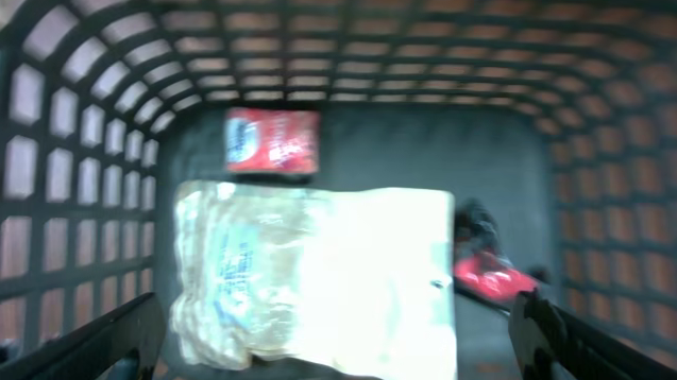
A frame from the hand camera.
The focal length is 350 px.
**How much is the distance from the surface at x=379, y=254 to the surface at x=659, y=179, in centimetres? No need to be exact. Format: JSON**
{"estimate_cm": 21}

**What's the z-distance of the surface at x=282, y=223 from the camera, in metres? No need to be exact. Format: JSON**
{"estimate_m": 0.29}

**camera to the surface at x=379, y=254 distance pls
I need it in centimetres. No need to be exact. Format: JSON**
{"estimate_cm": 29}

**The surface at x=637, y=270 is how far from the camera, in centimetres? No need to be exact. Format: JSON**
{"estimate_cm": 25}

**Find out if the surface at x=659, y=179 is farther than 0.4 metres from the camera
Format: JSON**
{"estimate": false}

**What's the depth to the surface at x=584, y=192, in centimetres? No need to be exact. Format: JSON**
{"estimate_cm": 30}

